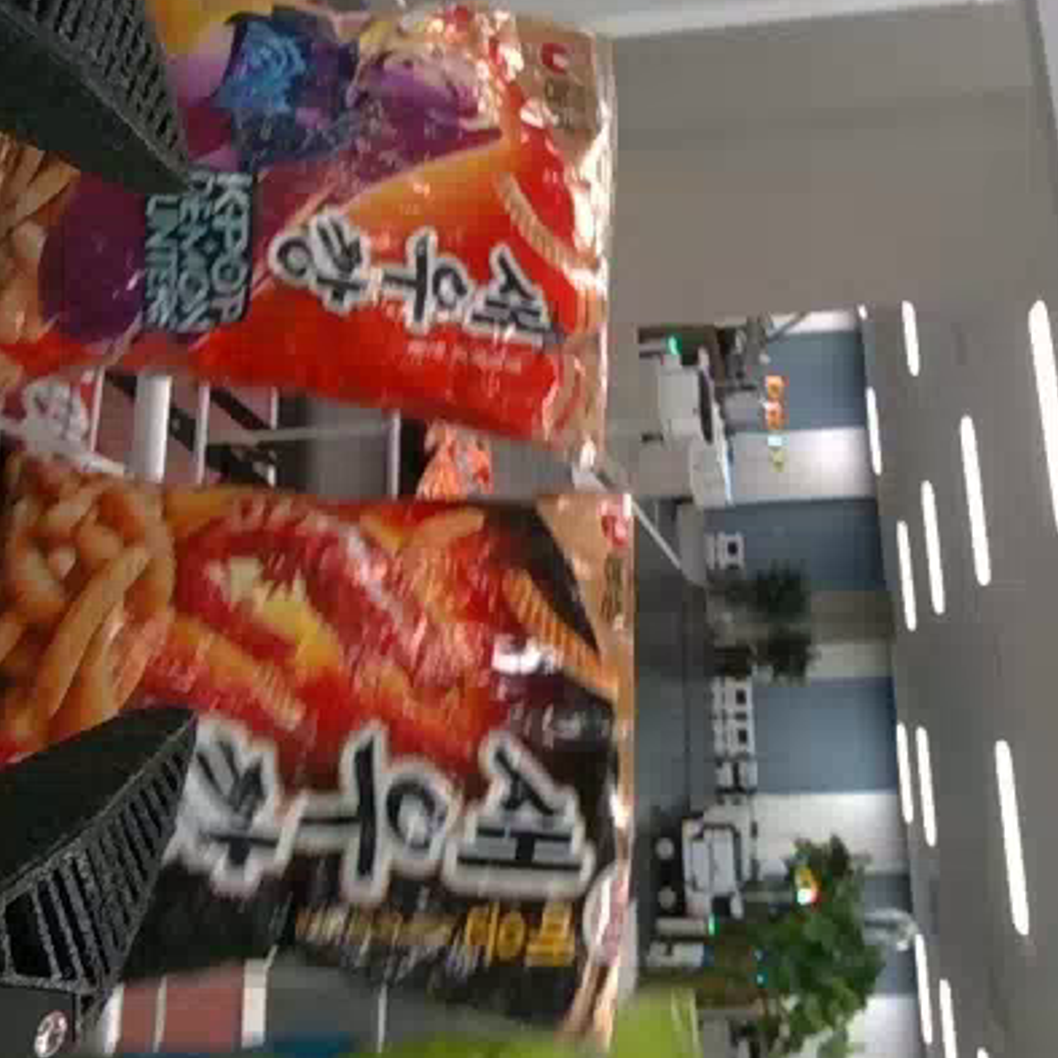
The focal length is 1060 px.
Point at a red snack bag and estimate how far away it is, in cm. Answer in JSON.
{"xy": [385, 237], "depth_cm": 33.0}
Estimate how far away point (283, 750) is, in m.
0.288
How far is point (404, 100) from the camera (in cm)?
34.0
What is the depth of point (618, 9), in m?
0.413
